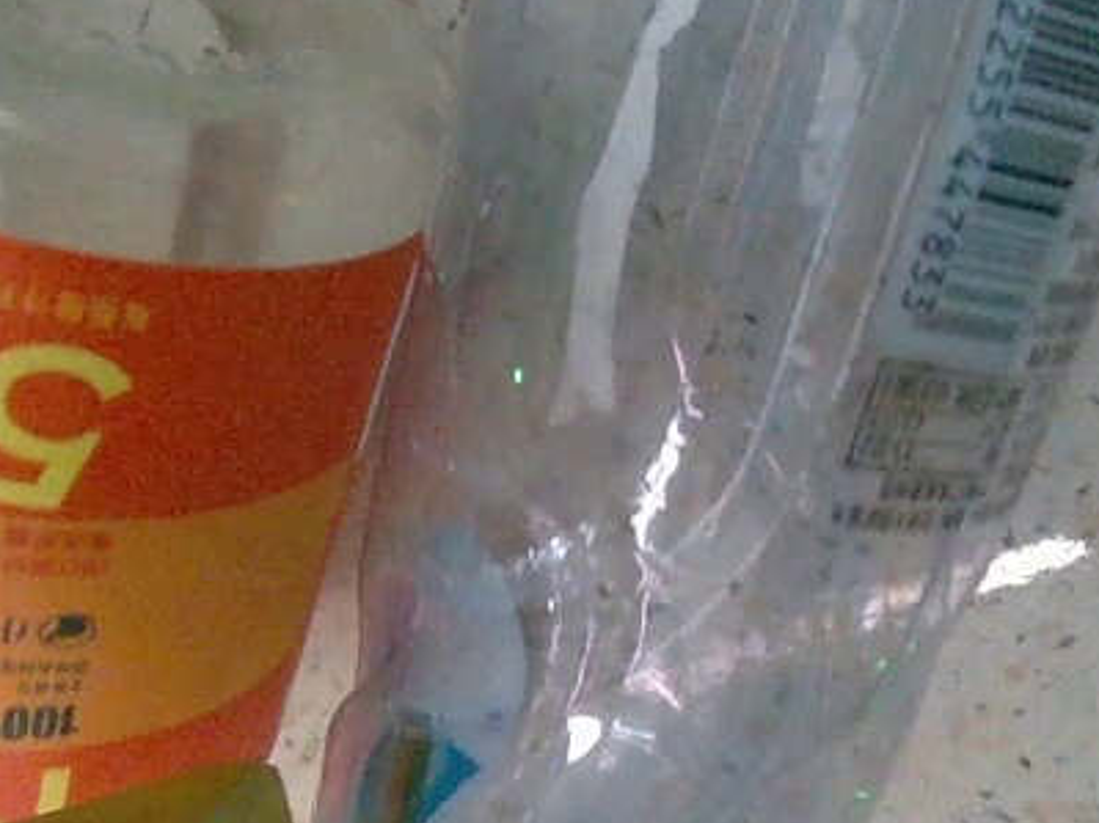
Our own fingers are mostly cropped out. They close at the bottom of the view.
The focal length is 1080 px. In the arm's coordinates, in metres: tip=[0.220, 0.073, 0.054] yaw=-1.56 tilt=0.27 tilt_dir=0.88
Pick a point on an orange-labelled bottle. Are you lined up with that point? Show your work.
Orange-labelled bottle: pixel (64, 488)
Where the gripper would land: (770, 657)
Gap right in the picture ≈ -0.048 m
Gap up in the picture ≈ 0.033 m
Picture right, in the arm's axes = (cos(yaw), sin(yaw)) = (cos(-1.56), sin(-1.56)) = (0.011, -1.000)
Picture up, in the arm's axes = (-sin(yaw), cos(yaw)) = (1.000, 0.011)
Move = gap right × picture right + gap up × picture up = -0.048 × (0.011, -1.000) + 0.033 × (1.000, 0.011) = (0.032, 0.048) m
New position = tip + move = (0.220, 0.073) + (0.032, 0.048) = (0.252, 0.121) m
Length of the move = √(0.032² + 0.048²) = 0.058 m
Lined up (within 0.02 m)? 0.058 ≥ 0.02, so no
